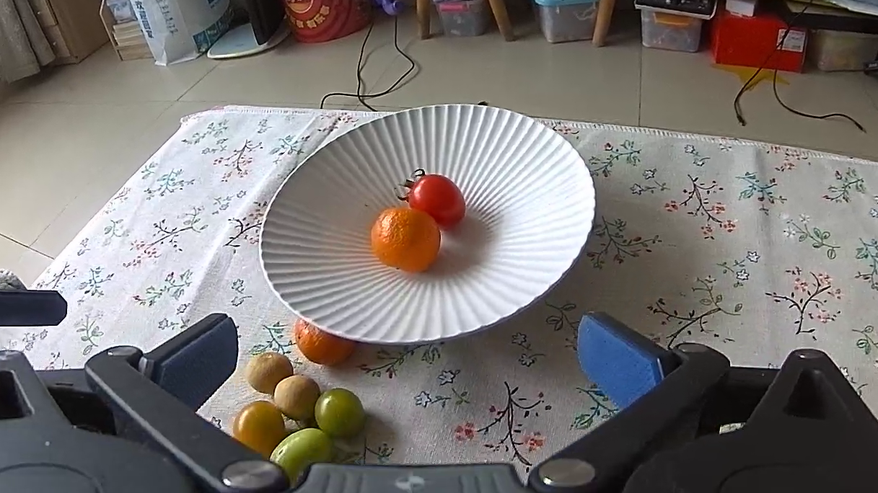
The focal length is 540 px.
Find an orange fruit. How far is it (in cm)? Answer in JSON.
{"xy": [405, 235], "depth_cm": 31.3}
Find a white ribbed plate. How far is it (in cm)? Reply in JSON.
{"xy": [526, 186], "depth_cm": 34.8}
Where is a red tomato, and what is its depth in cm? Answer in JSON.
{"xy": [433, 195], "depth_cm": 34.2}
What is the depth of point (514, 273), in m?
0.293
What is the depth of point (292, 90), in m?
1.283
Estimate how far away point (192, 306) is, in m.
0.356
